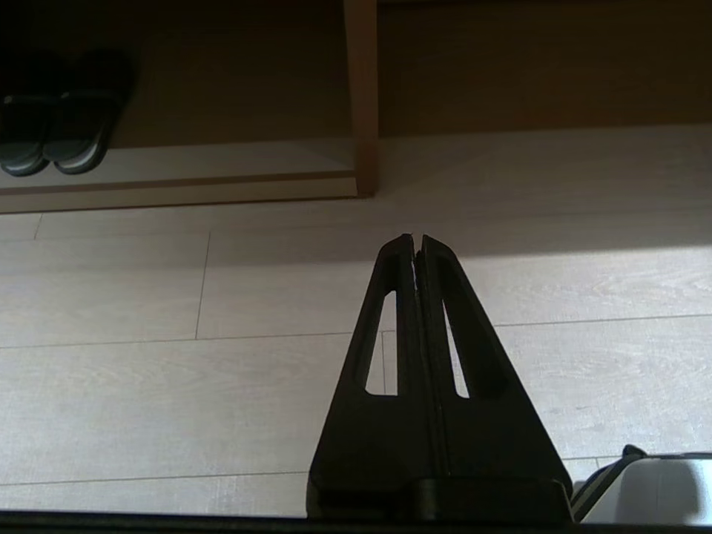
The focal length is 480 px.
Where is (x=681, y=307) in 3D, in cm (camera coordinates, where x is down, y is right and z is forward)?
(6.3, 50.6, 73.0)

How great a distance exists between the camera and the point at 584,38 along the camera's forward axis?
3.290ft

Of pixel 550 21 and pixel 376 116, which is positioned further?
pixel 550 21

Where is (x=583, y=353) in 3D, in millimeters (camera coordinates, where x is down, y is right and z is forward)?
(129, 340, 708)

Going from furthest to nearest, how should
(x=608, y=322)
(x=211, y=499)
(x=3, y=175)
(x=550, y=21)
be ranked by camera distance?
(x=550, y=21), (x=3, y=175), (x=608, y=322), (x=211, y=499)

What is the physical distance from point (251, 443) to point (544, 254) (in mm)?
540

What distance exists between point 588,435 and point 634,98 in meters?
0.662

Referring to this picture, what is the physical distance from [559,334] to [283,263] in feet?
1.475

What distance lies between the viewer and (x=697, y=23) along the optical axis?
3.296 feet

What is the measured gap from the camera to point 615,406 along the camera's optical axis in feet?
2.196

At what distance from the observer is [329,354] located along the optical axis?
0.731 m

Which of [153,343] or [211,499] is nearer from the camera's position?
[211,499]

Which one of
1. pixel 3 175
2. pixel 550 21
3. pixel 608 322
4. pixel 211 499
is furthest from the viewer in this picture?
pixel 550 21

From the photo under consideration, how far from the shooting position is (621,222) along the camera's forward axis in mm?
802

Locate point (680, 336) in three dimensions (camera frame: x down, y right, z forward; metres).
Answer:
(0.105, 0.492, 0.710)

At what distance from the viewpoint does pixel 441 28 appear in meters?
1.036

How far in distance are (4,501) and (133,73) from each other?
725 mm

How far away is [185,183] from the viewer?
0.808 metres

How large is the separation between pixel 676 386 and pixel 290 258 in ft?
2.020

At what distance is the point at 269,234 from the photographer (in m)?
0.830

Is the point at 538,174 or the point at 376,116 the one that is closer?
the point at 376,116

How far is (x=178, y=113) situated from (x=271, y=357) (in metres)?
0.471

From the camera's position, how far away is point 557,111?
36.13 inches
